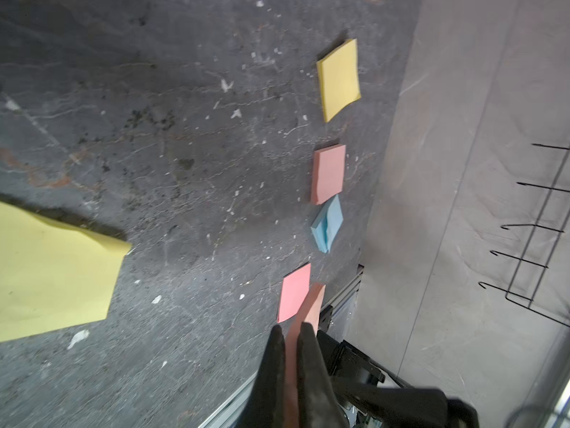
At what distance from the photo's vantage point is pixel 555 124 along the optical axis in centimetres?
45.2

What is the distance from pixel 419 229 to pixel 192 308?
0.604 m

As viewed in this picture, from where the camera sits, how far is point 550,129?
0.458 m

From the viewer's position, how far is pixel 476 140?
53.7cm

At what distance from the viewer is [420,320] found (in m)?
0.668

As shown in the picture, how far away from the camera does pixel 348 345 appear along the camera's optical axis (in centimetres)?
46.2

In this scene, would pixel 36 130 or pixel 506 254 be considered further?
pixel 506 254

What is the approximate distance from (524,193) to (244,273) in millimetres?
611

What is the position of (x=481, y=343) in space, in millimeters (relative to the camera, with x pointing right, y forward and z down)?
(483, 584, 297)

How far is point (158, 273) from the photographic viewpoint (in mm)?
202

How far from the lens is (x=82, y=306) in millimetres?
164

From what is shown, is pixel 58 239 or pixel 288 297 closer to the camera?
pixel 58 239

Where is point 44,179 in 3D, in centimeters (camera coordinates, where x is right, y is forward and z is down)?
(-12.9, 13.2, -1.8)

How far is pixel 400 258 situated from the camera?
0.678m

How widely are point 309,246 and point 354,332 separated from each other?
21.46 inches

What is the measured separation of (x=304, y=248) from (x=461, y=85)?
1.729 ft

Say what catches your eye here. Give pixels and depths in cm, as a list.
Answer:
- crumpled blue page (327,224): 40.9 cm

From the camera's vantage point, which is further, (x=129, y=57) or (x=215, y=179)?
(x=215, y=179)
